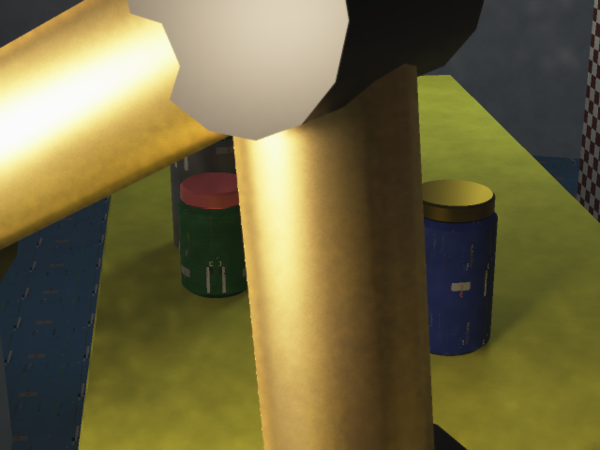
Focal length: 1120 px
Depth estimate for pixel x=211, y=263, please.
1.034 meters
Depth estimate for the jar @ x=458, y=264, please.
0.907 meters
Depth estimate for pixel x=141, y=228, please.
1.222 meters
